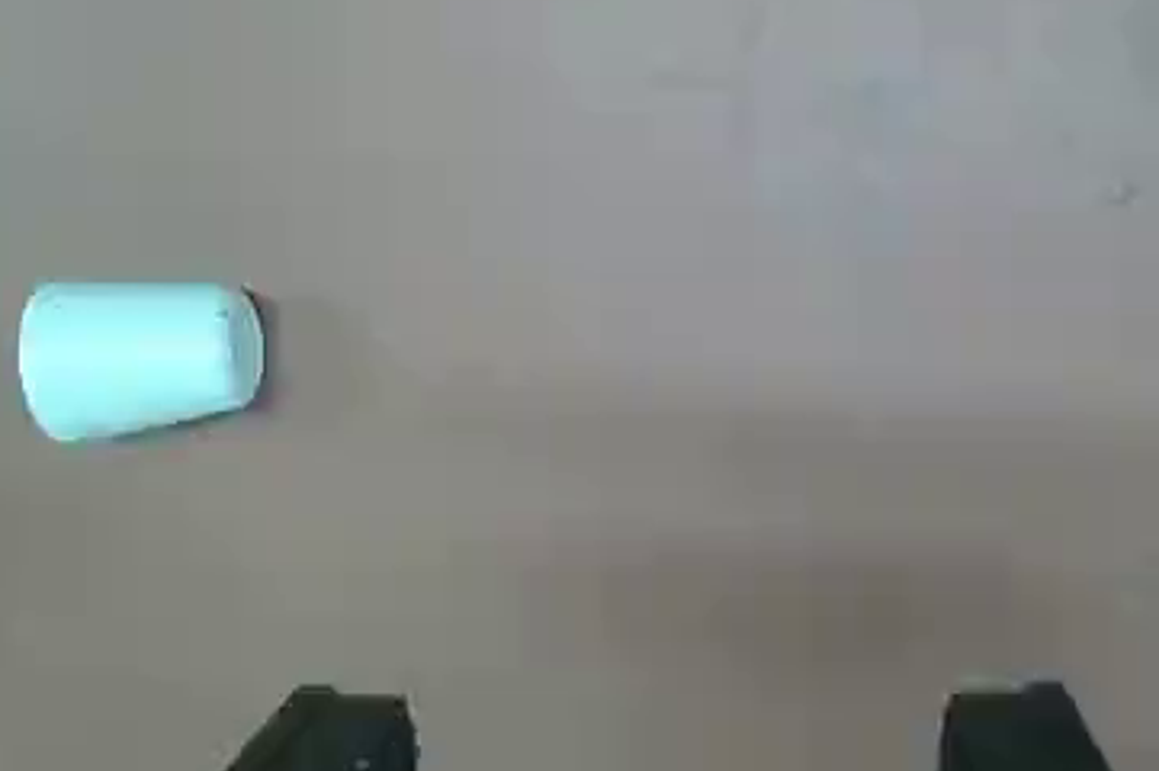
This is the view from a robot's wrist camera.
The width across the blue cup near (123, 358) works out to 0.065 meters.
From where the picture was taken, the blue cup near (123, 358) is about 0.538 meters away.
